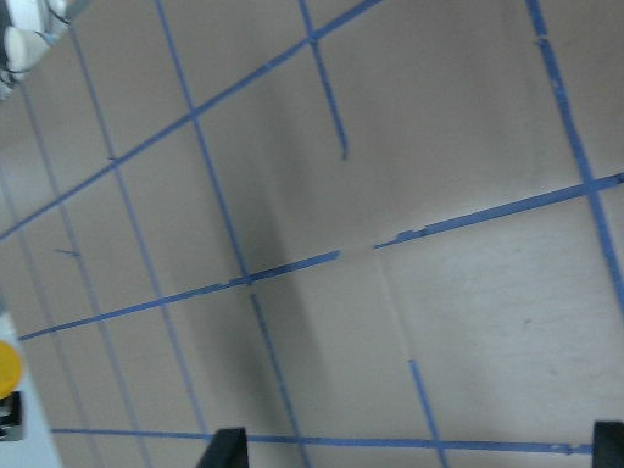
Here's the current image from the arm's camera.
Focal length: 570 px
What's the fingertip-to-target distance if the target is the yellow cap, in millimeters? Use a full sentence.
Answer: The straight-line distance between the gripper tips and the yellow cap is 364 mm.
